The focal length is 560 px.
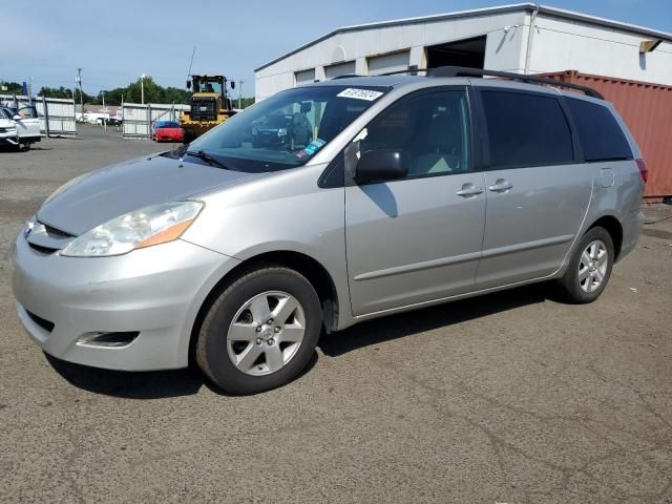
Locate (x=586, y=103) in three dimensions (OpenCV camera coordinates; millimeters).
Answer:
(2163, -1283, 4824)

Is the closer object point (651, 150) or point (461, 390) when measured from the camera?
point (461, 390)

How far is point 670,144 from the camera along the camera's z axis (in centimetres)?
1266

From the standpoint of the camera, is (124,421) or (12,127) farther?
(12,127)

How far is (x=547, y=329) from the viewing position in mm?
4371

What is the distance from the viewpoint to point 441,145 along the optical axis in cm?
372

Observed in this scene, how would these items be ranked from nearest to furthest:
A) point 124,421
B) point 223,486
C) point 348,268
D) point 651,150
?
point 223,486, point 124,421, point 348,268, point 651,150

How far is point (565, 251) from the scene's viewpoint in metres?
4.55

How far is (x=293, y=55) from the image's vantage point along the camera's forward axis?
25.1 meters

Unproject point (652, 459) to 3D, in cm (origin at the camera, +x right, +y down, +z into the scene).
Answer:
(154, 101, 272)

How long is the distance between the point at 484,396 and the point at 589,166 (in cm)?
237

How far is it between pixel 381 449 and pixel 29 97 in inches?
1505

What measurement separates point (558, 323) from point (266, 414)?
8.83ft

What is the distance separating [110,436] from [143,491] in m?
0.46

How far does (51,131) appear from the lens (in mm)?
30328

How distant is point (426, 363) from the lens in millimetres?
3600

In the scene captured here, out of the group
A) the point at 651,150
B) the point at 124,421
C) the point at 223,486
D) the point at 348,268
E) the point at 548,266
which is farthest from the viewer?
the point at 651,150

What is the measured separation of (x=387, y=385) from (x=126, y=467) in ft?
4.89

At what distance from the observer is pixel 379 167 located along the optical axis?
3.15 m

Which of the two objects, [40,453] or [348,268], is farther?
[348,268]

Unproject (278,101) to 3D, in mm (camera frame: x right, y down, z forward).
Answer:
(-433, -1141, 4230)

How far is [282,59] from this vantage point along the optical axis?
1045 inches

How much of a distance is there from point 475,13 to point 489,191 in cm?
1281
